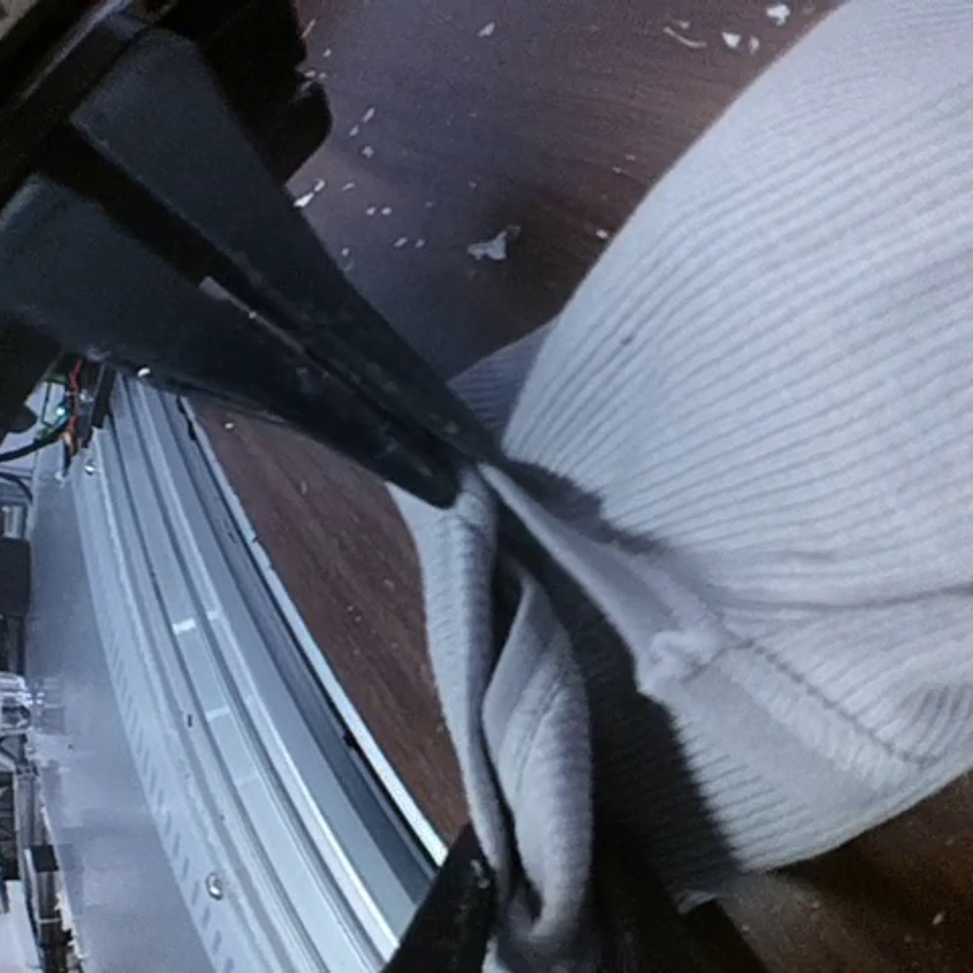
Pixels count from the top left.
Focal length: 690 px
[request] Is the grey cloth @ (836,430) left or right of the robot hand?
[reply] Right.
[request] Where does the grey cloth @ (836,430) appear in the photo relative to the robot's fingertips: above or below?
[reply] Above.
